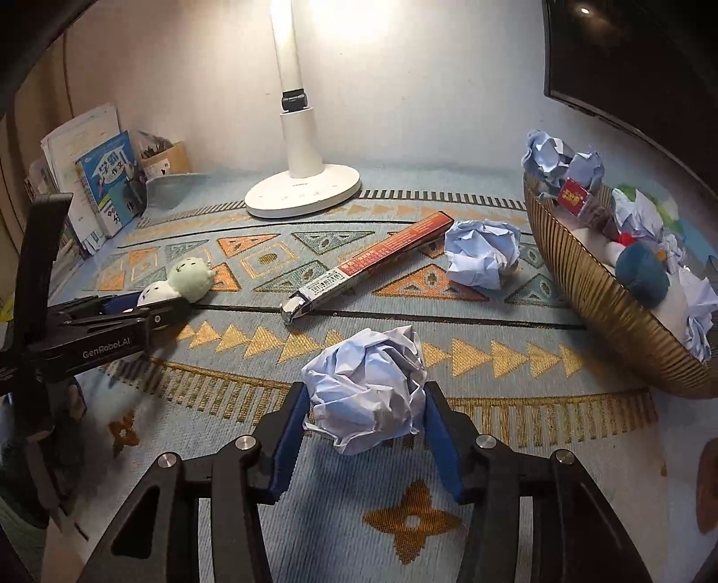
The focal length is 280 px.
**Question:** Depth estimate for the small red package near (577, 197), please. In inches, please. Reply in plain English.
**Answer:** Along the camera's viewing axis, the small red package near (577, 197) is 4.3 inches out.

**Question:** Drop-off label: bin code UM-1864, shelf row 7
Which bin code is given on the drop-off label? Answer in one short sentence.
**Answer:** The bin code is UM-1864.

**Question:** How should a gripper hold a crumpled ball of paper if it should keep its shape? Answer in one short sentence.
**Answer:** Close the jaws gently around its sides so that it isn't squashed.

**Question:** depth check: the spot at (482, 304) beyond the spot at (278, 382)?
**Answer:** yes

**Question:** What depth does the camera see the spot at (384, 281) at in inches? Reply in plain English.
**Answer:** The camera sees the spot at (384, 281) at a depth of 8.3 inches.

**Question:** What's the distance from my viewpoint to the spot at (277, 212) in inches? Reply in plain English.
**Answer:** The depth of the spot at (277, 212) is 11.4 inches.

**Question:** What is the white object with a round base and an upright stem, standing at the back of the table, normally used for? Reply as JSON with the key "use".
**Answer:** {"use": "lighting up a desk or table"}

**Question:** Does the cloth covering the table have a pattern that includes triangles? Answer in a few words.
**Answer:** Yes, it does.

